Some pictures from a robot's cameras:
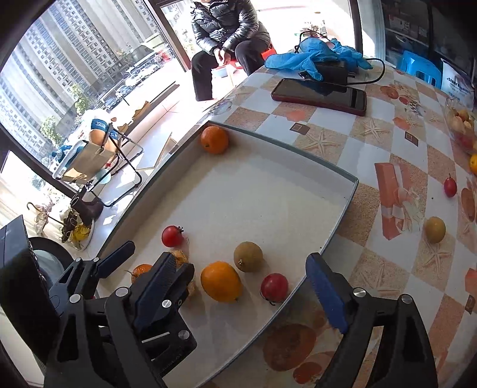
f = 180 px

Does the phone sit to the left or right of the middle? Right.
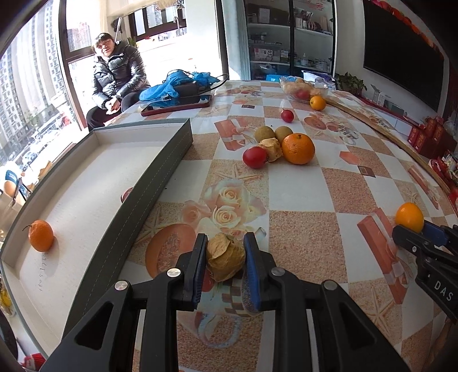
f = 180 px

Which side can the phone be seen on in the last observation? Left.
